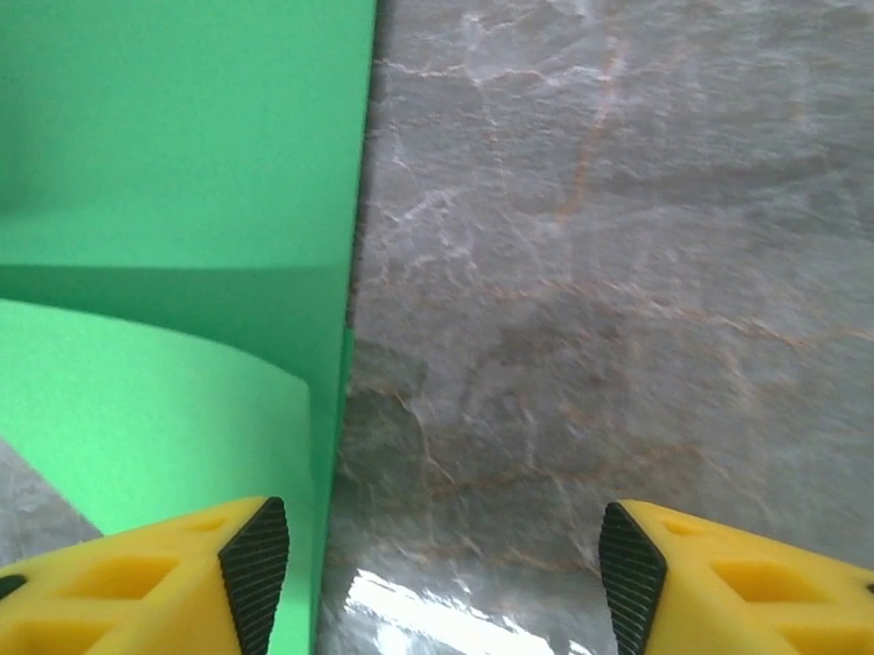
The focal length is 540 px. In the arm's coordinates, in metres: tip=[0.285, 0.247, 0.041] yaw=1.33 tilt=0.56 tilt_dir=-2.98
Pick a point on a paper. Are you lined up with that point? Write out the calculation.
Paper: pixel (178, 205)
Spot straight below the gripper: (473, 486)
Offset right in the image: about -0.075 m
Offset up in the image: about 0.068 m
Image right, in the arm's axes = (cos(yaw), sin(yaw)) = (cos(1.33), sin(1.33)) = (0.238, 0.971)
Image up, in the arm's axes = (-sin(yaw), cos(yaw)) = (-0.971, 0.238)
Move = offset right * image right + offset up * image up = -0.075 * (0.238, 0.971) + 0.068 * (-0.971, 0.238) = (-0.084, -0.057) m
Target = tip + move = (0.285, 0.247) + (-0.084, -0.057) = (0.201, 0.190) m
Distance to move = sqrt((-0.084)^2 + (-0.057)^2) = 0.102 m
Lined up (within 0.02 m)? 0.102 >= 0.02, so no
